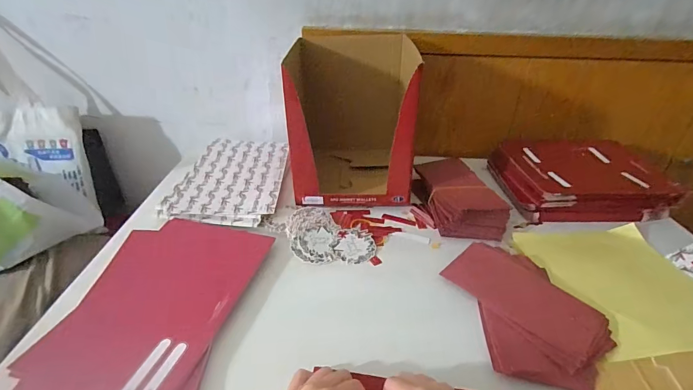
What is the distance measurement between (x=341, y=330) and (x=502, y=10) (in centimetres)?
66.3

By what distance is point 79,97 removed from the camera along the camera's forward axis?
79.0 cm

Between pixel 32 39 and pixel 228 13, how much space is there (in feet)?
1.348

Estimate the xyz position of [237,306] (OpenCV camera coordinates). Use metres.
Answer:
(-0.134, 0.137, 0.439)

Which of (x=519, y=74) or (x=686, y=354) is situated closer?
(x=686, y=354)

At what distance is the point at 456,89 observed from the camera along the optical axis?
759 mm

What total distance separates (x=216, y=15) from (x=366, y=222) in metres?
0.510

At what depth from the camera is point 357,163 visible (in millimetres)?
768

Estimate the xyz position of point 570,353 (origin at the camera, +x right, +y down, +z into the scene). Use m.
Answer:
(0.236, 0.167, 0.376)

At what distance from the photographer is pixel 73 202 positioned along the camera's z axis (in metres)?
0.739

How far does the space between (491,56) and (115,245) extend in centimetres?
76.1

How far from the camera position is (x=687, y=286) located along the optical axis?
48.8cm

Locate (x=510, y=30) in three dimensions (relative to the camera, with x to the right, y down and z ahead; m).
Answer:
(0.327, -0.328, 0.712)

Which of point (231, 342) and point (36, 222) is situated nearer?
point (231, 342)

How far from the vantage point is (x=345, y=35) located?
27.49 inches

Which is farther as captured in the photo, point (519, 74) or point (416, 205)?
point (519, 74)

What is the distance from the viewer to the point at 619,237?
54.1cm

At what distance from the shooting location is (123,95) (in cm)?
79.8

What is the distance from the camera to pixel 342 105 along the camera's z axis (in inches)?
29.19

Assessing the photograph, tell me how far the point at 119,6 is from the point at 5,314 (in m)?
0.601

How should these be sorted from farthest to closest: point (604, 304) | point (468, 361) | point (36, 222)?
point (36, 222)
point (604, 304)
point (468, 361)

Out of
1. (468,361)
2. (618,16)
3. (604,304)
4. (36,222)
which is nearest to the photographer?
(468,361)

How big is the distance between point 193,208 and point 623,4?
2.910ft
